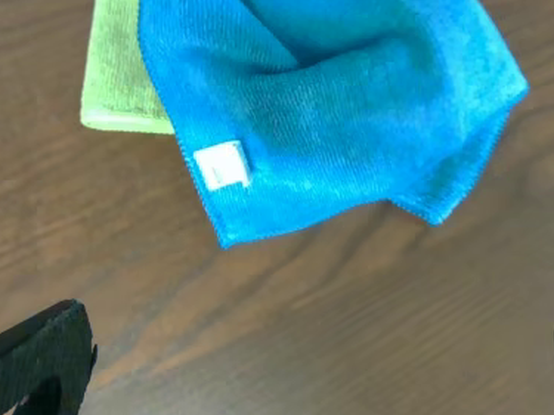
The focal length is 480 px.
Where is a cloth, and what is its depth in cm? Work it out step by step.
Location: (328, 58)
Opposite edges: (150, 77), (502, 39)
Apparent span = √((502 - 150)² + (77 - 39)²) = 354 px
Actual span ≈ 17.2 cm
Distance from the camera = focal length · actual span / apparent span = 480 · 17.2 / 354 = 23.3 cm
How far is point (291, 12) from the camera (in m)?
0.229
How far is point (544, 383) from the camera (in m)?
0.244
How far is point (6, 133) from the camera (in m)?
0.245
